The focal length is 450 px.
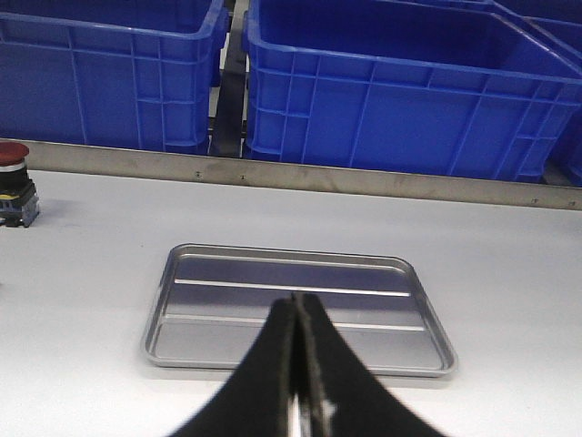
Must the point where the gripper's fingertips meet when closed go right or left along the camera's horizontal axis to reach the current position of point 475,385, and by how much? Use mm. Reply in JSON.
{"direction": "right", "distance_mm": 136}

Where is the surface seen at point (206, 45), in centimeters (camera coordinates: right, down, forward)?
(-9.1, -18.3, 50.6)

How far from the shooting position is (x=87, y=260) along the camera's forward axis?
414 mm

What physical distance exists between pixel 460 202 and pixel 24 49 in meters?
0.559

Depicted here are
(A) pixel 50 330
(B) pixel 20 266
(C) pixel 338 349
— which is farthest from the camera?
(B) pixel 20 266

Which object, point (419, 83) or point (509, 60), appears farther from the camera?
point (509, 60)

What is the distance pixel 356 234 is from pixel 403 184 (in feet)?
0.436

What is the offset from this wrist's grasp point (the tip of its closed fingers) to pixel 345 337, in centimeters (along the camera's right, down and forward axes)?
(4.3, 7.2, 24.5)

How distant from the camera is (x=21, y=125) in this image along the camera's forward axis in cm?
54.0

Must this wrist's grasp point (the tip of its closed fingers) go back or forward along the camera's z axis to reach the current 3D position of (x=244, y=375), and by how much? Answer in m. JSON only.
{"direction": "back", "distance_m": 0.038}

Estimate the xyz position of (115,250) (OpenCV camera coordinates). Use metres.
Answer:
(-0.166, 0.041, 0.433)

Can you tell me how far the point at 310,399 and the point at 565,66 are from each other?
0.671 meters

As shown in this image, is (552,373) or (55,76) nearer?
(552,373)

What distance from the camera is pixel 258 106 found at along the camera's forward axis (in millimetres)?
542

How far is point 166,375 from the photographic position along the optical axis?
313mm

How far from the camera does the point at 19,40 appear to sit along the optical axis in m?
0.478

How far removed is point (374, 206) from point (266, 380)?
51.2 centimetres

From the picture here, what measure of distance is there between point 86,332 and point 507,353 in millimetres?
334

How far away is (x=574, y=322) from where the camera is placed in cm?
41.5

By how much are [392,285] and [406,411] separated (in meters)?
0.372

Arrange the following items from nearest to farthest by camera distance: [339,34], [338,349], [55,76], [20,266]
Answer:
[338,349] → [20,266] → [55,76] → [339,34]

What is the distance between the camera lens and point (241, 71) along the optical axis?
82.1 cm

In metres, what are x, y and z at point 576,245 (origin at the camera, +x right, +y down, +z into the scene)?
(0.347, 0.045, 0.545)

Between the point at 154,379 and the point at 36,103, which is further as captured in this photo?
the point at 36,103

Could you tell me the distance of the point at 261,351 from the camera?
0.086 metres

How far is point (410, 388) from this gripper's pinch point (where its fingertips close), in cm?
24.8

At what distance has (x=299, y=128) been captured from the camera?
0.559 meters
